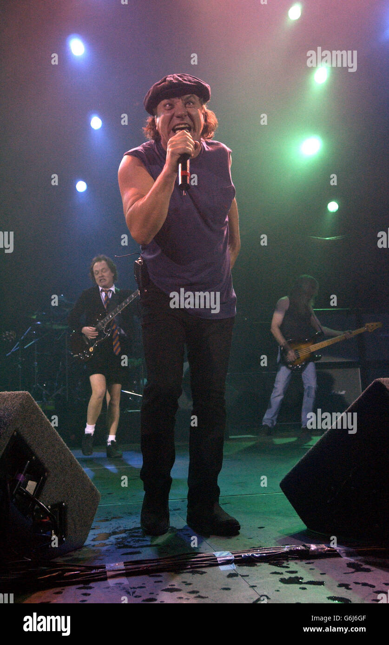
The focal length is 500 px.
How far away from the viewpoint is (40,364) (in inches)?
280

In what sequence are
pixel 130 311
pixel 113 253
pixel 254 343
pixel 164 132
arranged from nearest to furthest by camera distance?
1. pixel 164 132
2. pixel 130 311
3. pixel 254 343
4. pixel 113 253

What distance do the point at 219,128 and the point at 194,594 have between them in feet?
19.2

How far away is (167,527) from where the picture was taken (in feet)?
6.66

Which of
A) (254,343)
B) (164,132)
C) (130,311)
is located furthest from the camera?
(254,343)

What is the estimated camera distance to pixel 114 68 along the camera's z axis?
5.77m

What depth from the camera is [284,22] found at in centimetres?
525

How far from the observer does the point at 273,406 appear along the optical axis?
5.64m

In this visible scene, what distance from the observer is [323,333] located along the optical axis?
19.4 ft

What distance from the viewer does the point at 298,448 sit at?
4.63 m

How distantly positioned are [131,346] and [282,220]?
125 inches

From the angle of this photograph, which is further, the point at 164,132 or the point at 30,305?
the point at 30,305

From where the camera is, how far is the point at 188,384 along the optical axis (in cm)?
584

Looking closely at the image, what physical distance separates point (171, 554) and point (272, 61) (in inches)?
211

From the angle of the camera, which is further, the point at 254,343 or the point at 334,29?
the point at 254,343

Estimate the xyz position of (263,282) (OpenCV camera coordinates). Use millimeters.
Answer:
(985, -569, 7156)

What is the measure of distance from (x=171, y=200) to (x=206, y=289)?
15.6 inches

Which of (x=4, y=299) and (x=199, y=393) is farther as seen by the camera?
(x=4, y=299)

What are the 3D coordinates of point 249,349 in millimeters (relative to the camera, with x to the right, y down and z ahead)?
(701, 339, 6336)

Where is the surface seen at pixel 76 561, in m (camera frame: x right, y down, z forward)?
(-0.40, 0.82, 1.72)

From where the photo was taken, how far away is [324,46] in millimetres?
5445

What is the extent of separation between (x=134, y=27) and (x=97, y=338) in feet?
10.8

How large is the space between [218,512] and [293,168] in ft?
18.0
